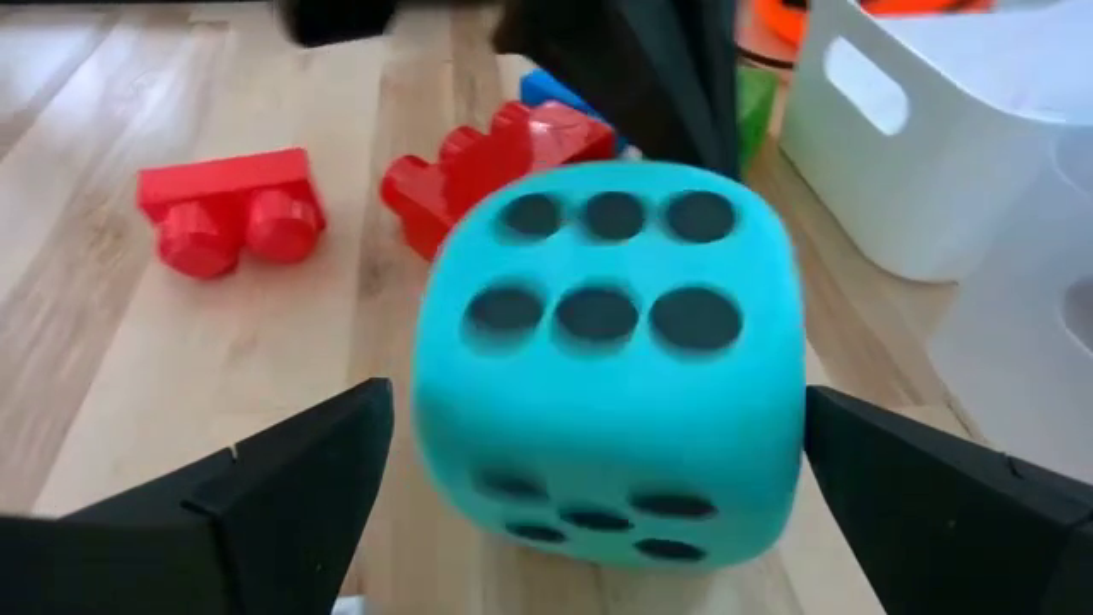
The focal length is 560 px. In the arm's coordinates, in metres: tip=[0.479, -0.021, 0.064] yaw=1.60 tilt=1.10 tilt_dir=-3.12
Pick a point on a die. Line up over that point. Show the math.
Die: at (608, 361)
Where the gripper would land: (601, 404)
Error right in the image: about 0.000 m
Error up in the image: about 0.002 m
Image right, in the arm's axes = (cos(yaw), sin(yaw)) = (cos(1.60), sin(1.60)) = (-0.029, 1.000)
Image up, in the arm's axes = (-sin(yaw), cos(yaw)) = (-1.000, -0.029)
Move = error right * image right + error up * image up = 0.000 * (-0.029, 1.000) + 0.002 * (-1.000, -0.029) = (-0.002, 0.000) m
Target = tip + move = (0.479, -0.021) + (-0.002, 0.000) = (0.477, -0.021) m
Distance to move = sqrt((-0.002)^2 + 0.000^2) = 0.002 m
Lined up before moving (within 0.02 m)? 0.002 < 0.02, so yes
